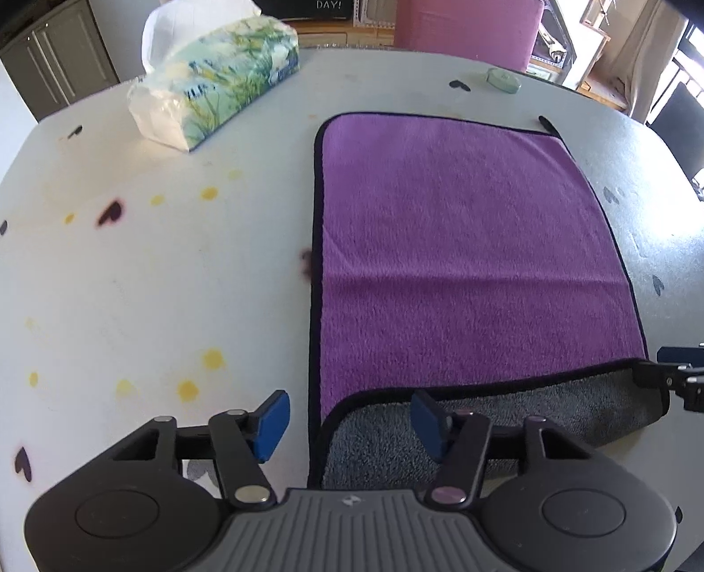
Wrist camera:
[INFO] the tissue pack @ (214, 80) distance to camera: 23.0 centimeters
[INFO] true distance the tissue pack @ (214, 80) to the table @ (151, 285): 18.2 centimeters
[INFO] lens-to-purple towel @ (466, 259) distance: 22.6 centimeters
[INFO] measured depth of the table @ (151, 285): 20.6 centimeters
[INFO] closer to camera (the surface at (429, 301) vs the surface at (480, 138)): The surface at (429, 301)
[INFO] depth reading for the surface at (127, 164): 25.8 centimeters
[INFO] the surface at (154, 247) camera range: 22.0 centimeters
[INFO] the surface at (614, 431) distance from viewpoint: 16.9 centimeters
